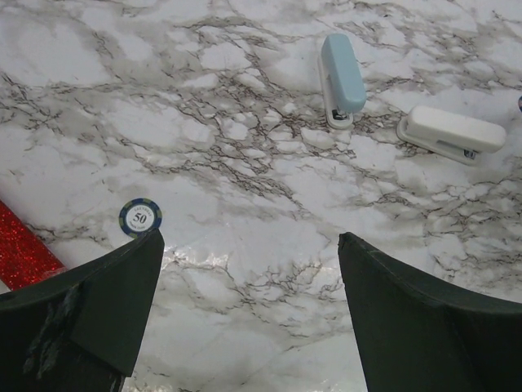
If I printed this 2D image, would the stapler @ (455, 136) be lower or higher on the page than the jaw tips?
The stapler @ (455, 136) is higher in the 2D image.
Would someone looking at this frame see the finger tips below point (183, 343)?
No.
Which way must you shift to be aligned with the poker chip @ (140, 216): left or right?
left
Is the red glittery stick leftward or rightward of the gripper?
Left for the red glittery stick.
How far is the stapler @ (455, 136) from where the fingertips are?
The stapler @ (455, 136) is 302 millimetres away.
